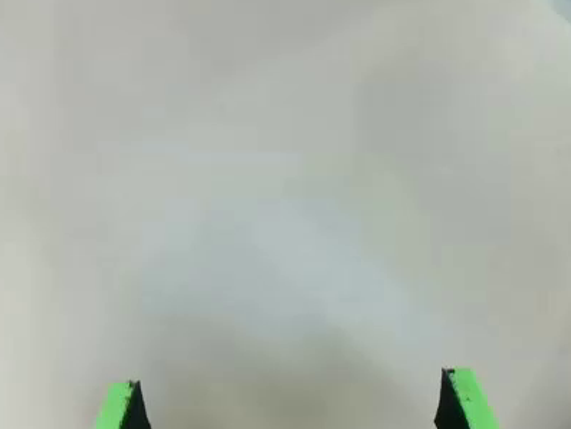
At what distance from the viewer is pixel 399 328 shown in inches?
10.02

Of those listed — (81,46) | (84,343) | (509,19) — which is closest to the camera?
(84,343)

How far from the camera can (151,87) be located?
25.5 cm

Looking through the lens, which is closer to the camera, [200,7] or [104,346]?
[104,346]

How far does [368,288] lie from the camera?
255 millimetres

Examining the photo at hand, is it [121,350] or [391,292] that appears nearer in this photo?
[121,350]

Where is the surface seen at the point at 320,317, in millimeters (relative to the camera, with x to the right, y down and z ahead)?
(17, 50, 249)

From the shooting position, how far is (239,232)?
9.83 inches

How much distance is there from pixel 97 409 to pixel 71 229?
8.7 centimetres

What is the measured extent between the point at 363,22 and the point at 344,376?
0.19m

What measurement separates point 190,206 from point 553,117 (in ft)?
0.73

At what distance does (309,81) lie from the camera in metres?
0.27

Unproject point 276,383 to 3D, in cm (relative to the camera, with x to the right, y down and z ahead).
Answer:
(-0.4, 8.1, 24.1)

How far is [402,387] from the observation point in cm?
25.0

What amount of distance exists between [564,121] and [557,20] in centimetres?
7.5

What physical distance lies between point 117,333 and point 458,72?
23.1 cm

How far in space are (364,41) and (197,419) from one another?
0.709 ft

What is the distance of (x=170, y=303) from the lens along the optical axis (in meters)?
0.24

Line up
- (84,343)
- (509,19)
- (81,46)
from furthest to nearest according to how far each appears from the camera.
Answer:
(509,19) > (81,46) > (84,343)

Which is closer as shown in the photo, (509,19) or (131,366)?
(131,366)

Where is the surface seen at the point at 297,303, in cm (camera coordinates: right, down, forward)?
(0.6, 4.2, 24.9)

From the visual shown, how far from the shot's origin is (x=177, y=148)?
252 mm

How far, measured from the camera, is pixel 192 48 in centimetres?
26.1
